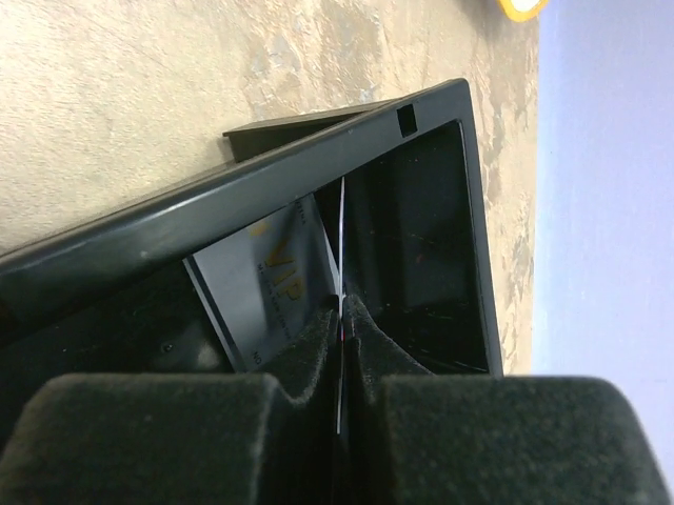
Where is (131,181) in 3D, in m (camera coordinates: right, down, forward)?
(-0.067, -0.024, 0.130)

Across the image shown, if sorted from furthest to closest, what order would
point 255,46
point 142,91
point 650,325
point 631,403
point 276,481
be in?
point 631,403
point 650,325
point 255,46
point 142,91
point 276,481

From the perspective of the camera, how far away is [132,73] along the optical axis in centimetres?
12.6

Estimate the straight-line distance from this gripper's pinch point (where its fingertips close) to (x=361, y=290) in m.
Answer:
0.037

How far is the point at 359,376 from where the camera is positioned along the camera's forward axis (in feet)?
0.252

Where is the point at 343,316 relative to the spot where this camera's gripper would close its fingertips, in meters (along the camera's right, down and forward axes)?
(0.001, 0.001, -0.030)

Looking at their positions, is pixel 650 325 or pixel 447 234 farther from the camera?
pixel 650 325

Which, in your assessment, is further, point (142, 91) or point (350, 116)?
point (142, 91)

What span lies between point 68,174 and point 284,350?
8.3cm

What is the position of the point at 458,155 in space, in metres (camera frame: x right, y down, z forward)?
(0.034, -0.031, 0.124)

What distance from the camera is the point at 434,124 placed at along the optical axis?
0.109m

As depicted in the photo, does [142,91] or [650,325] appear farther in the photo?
[650,325]

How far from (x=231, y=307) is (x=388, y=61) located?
147mm

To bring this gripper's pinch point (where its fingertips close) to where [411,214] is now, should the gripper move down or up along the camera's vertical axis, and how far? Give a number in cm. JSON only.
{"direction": "up", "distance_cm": 3.1}

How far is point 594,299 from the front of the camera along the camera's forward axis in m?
0.387

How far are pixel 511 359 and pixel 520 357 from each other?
2.2 cm

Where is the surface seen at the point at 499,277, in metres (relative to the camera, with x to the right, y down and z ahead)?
(0.128, 0.016, 0.340)

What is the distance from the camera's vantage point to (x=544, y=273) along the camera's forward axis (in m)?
0.411

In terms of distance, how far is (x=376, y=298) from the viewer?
7.15 inches

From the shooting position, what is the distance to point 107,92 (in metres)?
0.122

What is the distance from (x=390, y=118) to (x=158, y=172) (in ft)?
0.270

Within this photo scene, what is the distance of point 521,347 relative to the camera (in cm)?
39.6

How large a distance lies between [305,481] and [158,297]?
0.099m

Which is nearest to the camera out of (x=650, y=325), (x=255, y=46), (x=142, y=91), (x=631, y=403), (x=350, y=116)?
(x=350, y=116)

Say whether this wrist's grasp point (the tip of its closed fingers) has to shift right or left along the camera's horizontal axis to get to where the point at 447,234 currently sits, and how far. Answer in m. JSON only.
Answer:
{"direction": "right", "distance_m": 0.036}

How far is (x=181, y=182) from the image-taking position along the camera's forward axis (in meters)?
0.140

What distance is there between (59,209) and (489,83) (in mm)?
274
